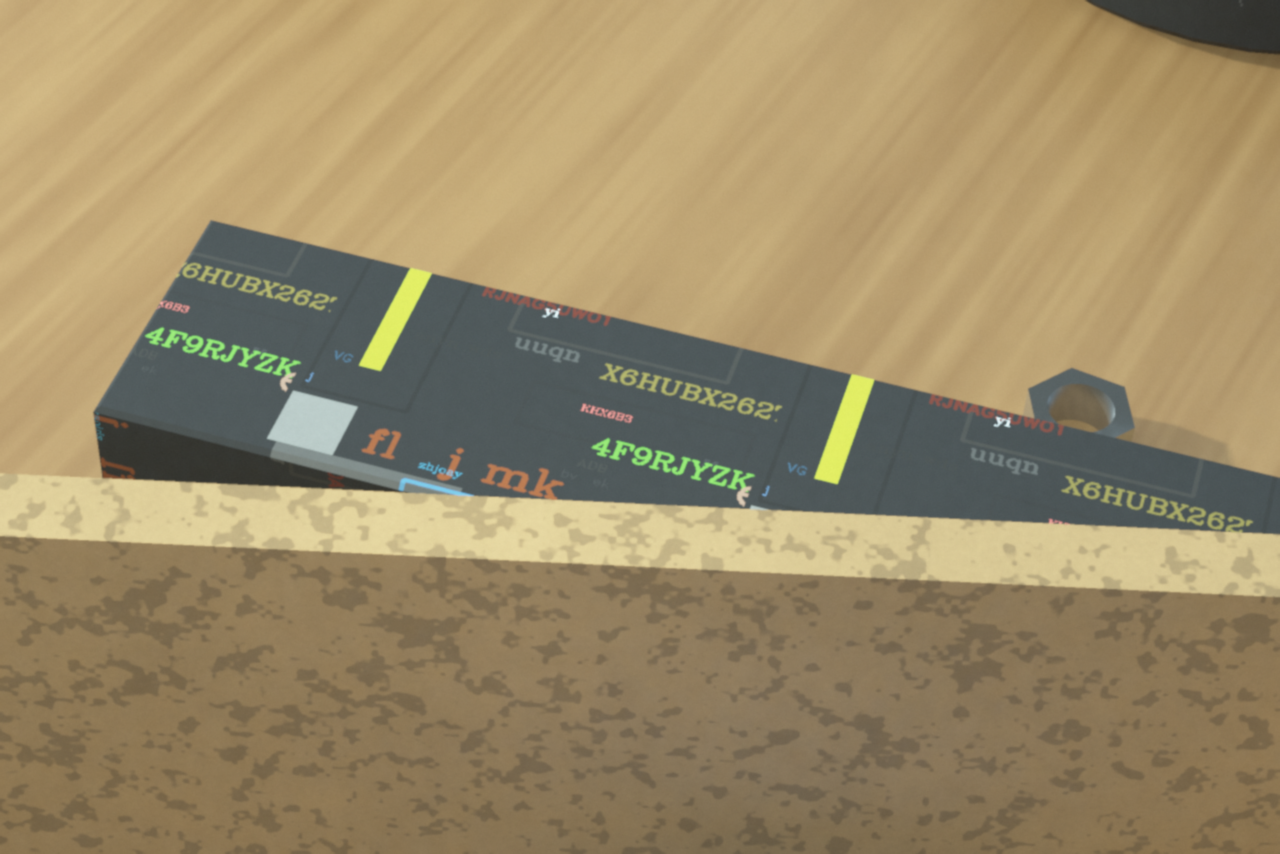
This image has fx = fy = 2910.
<question>Where along the depth axis is point x=580, y=69, counting from the camera? Answer in a sentence.</question>
<answer>The camera is 539 millimetres from point x=580, y=69.</answer>
<question>Depth-wise, which is further back, point x=355, y=247 or point x=904, y=704? Answer in a sentence.</question>
<answer>Point x=355, y=247 is further away.</answer>
<question>So how far away from us is point x=196, y=701 in this picture? Tell me briefly.</question>
<answer>Looks like 378 millimetres.</answer>
<question>From the viewpoint of this shot, is point x=1057, y=577 under 100 millimetres away?</question>
<answer>nope</answer>
<question>Range to point x=311, y=709? Answer in a sentence.</question>
<answer>That's 378 millimetres.</answer>
<question>Need depth of point x=440, y=778 from the camera. Answer in a sentence.</question>
<answer>It's about 388 millimetres away.</answer>
